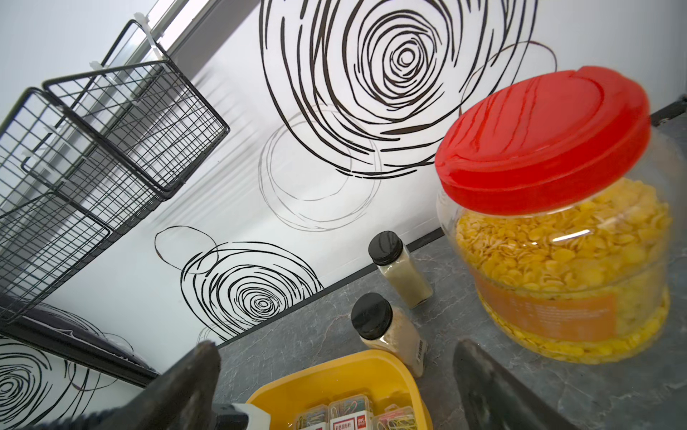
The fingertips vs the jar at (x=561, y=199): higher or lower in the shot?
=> In the shot, the fingertips appear lower than the jar at (x=561, y=199).
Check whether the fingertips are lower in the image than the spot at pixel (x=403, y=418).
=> No.
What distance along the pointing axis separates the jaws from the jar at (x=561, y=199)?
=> 5.5 cm along the approach axis.
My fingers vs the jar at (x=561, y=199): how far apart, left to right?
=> 11.8 cm right to line up with the jar at (x=561, y=199).
